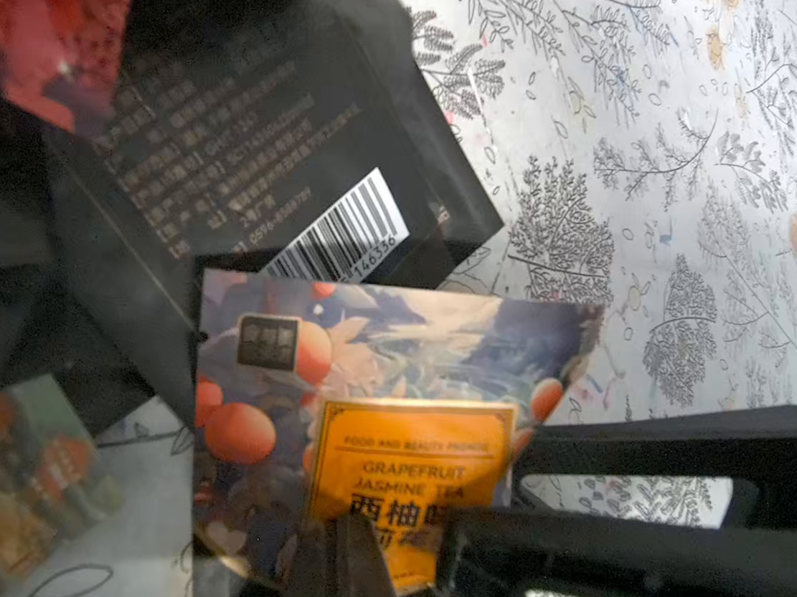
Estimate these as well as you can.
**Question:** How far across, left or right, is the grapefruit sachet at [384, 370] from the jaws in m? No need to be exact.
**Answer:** Right 0.01m.

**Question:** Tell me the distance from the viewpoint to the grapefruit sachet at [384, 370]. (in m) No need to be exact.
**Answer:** 0.08m.

